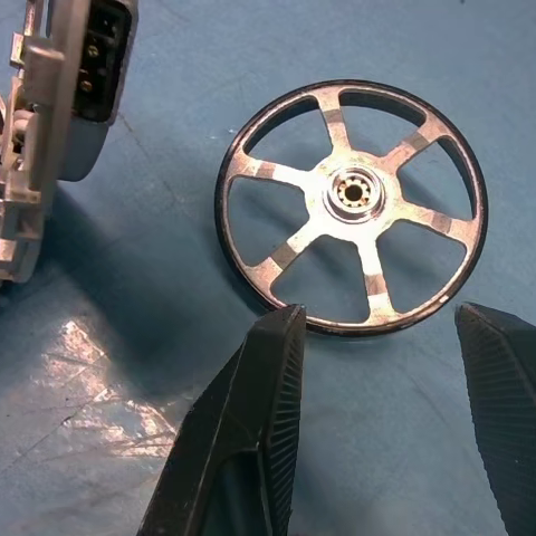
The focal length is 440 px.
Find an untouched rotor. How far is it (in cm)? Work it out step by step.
Pixel: (354, 201)
Edges: (216, 208), (486, 208)
Span in pixels = 486 - 216 = 270 px
Physical span: about 8.9 cm
Distance from the camera = focal length * physical span / span in pixels = 440 * 8.9 / 270 = 14.5 cm
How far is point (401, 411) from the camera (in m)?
0.148
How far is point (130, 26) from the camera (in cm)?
8.0
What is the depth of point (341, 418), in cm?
14.2
